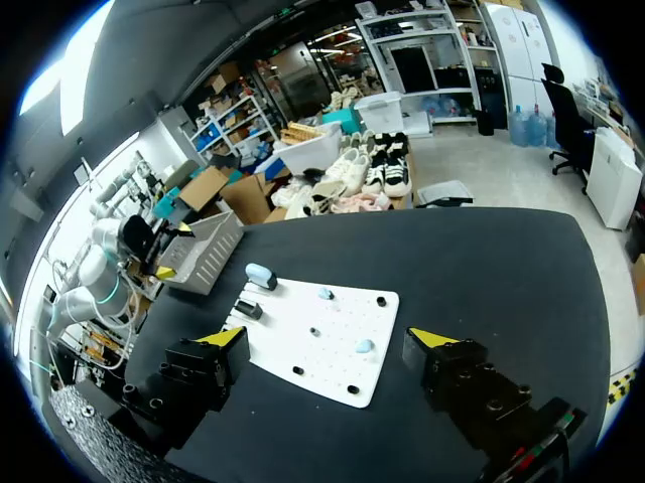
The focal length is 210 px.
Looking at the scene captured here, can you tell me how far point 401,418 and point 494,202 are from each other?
1.654 meters

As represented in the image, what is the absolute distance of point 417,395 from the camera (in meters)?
0.183

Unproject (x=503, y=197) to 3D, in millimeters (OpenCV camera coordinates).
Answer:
(1361, -425, 1184)

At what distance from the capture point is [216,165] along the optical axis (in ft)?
12.351

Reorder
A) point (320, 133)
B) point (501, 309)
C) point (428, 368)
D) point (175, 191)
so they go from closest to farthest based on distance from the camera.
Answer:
point (428, 368), point (501, 309), point (320, 133), point (175, 191)

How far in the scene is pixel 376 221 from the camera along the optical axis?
15.63 inches

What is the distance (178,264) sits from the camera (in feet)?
2.170

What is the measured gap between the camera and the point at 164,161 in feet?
10.836

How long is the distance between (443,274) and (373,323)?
0.123 metres

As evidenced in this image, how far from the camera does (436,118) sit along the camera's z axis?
85.58 inches

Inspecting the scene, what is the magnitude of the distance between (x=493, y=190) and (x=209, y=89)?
4.970 metres

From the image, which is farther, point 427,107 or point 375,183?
point 427,107

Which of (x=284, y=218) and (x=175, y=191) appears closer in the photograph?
(x=284, y=218)

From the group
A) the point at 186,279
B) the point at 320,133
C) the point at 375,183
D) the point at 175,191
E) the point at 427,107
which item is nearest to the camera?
the point at 186,279

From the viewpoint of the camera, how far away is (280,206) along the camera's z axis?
3.693ft

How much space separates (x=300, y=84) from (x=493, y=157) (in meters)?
3.267

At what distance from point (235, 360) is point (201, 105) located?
4.730 m

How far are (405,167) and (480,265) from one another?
0.684 metres

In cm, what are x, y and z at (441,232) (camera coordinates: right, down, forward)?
(19.1, -3.3, 31.7)

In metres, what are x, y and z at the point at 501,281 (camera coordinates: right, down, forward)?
(0.241, 0.040, 0.219)

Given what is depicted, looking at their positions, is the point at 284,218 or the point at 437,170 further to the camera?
the point at 437,170

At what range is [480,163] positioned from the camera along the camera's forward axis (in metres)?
1.530

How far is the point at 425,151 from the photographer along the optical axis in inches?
79.28
